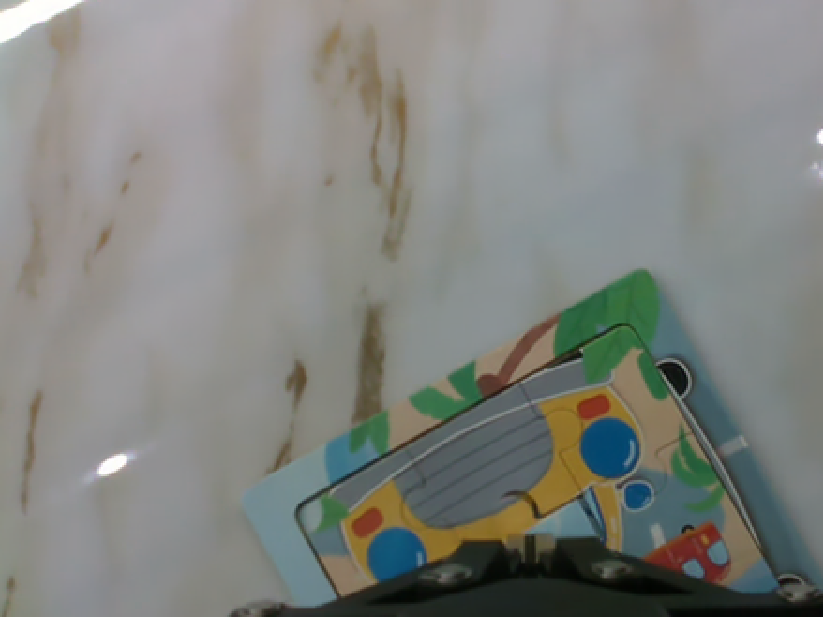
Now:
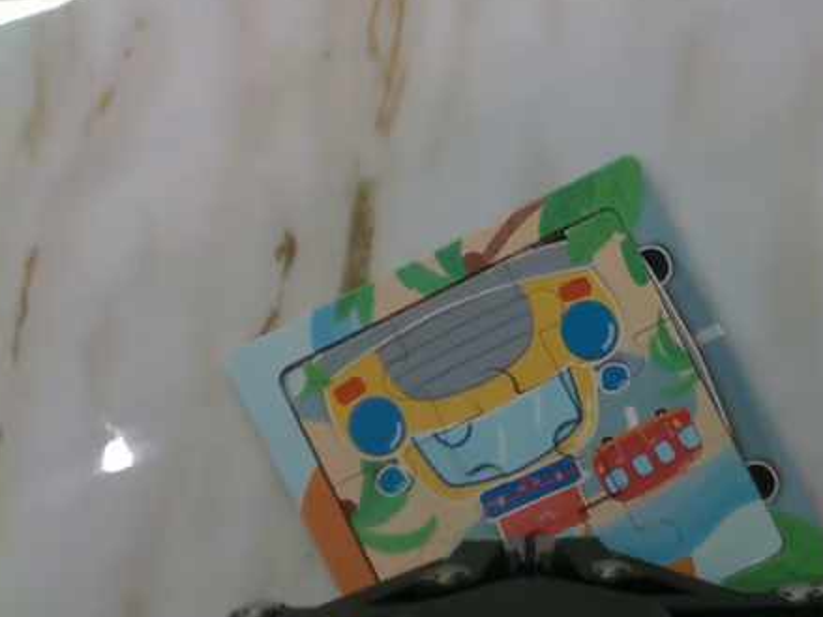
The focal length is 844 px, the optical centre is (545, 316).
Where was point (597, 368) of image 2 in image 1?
[619, 486]
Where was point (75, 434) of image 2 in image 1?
[90, 579]
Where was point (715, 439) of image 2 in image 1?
[744, 554]
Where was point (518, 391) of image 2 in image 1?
[539, 514]
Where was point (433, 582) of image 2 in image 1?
on the gripper
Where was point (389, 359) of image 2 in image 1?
[406, 487]
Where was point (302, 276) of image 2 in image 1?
[314, 406]
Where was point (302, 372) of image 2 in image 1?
[318, 505]
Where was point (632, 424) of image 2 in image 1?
[659, 543]
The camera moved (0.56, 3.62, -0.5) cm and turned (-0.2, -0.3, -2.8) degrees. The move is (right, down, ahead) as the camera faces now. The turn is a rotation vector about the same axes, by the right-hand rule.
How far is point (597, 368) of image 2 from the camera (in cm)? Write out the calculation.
Match in image 1: (619, 486)
Lens distortion: small
Corrected for the turn = (619, 486) rotated by (0.2, 0.3, 2.8) degrees = (615, 487)
Parallax in y = 487 - 368 = 119 px
Pixels from centre = 487 - 316 = 171 px
Depth = (focal length * move down - pixels from centre * move ahead) / parallax = (844 * 3.62 - 171 * (-0.5)) / 119 = (3055.28 - (-85.5)) / 119 = 3140.78 / 119 = 26.4 cm
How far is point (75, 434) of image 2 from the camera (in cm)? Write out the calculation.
Match in image 1: (90, 579)
Lens distortion: small
Corrected for the turn = (90, 579) rotated by (0.2, 0.3, 2.8) degrees = (84, 553)
Parallax in y = 553 - 434 = 119 px
Pixels from centre = 553 - 316 = 237 px
Depth = (focal length * move down - pixels from centre * move ahead) / parallax = (844 * 3.62 - 237 * (-0.5)) / 119 = (3055.28 - (-118.5)) / 119 = 3173.78 / 119 = 26.7 cm
